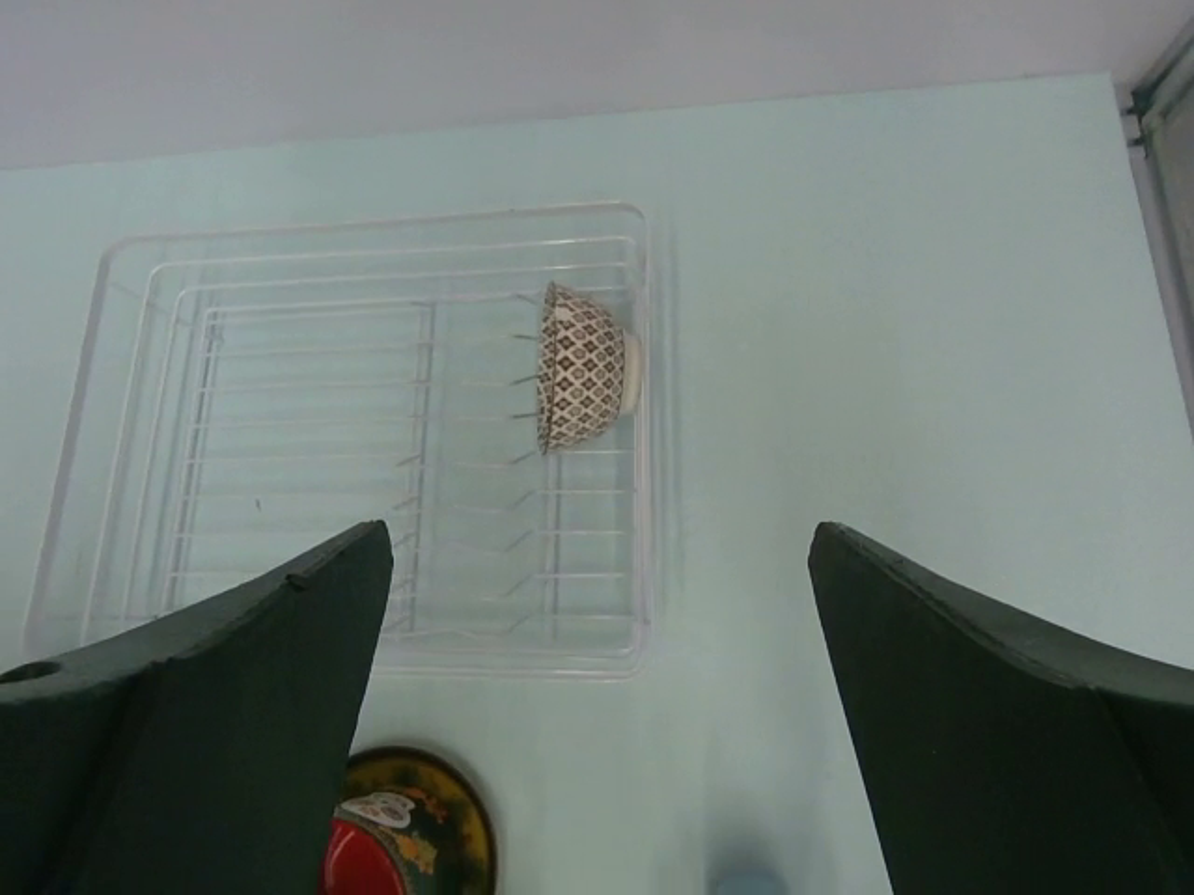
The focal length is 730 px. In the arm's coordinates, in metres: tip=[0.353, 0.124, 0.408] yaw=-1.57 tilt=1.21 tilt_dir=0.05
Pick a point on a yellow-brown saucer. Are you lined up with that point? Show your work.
Yellow-brown saucer: at (433, 821)
Spot straight below the gripper: (679, 645)
Error right in the image: about -0.158 m
Error up in the image: about -0.111 m
Image right, in the arm's axes = (cos(yaw), sin(yaw)) = (cos(-1.57), sin(-1.57)) = (0.001, -1.000)
Image up, in the arm's axes = (-sin(yaw), cos(yaw)) = (1.000, 0.001)
Move = error right * image right + error up * image up = -0.158 * (0.001, -1.000) + (-0.111) * (1.000, 0.001) = (-0.111, 0.158) m
New position = tip + move = (0.353, 0.124) + (-0.111, 0.158) = (0.242, 0.282) m
Distance to move = sqrt((-0.111)^2 + 0.158^2) = 0.193 m
Lined up (within 0.02 m)? 0.193 >= 0.02, so no
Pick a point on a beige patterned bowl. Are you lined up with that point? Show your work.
Beige patterned bowl: at (583, 366)
Spot straight below the gripper: (679, 645)
Error right in the image: about -0.051 m
Error up in the image: about 0.165 m
Image right, in the arm's axes = (cos(yaw), sin(yaw)) = (cos(-1.57), sin(-1.57)) = (0.001, -1.000)
Image up, in the arm's axes = (-sin(yaw), cos(yaw)) = (1.000, 0.001)
Move = error right * image right + error up * image up = -0.051 * (0.001, -1.000) + 0.165 * (1.000, 0.001) = (0.165, 0.051) m
New position = tip + move = (0.353, 0.124) + (0.165, 0.051) = (0.518, 0.175) m
Distance to move = sqrt(0.165^2 + 0.051^2) = 0.173 m
Lined up (within 0.02 m)? 0.173 >= 0.02, so no
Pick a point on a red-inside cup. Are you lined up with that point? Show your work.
Red-inside cup: at (375, 867)
Spot straight below the gripper: (679, 645)
Error right in the image: about -0.162 m
Error up in the image: about -0.123 m
Image right, in the arm's axes = (cos(yaw), sin(yaw)) = (cos(-1.57), sin(-1.57)) = (0.001, -1.000)
Image up, in the arm's axes = (-sin(yaw), cos(yaw)) = (1.000, 0.001)
Move = error right * image right + error up * image up = -0.162 * (0.001, -1.000) + (-0.123) * (1.000, 0.001) = (-0.123, 0.162) m
New position = tip + move = (0.353, 0.124) + (-0.123, 0.162) = (0.230, 0.286) m
Distance to move = sqrt((-0.123)^2 + 0.162^2) = 0.203 m
Lined up (within 0.02 m)? 0.203 >= 0.02, so no
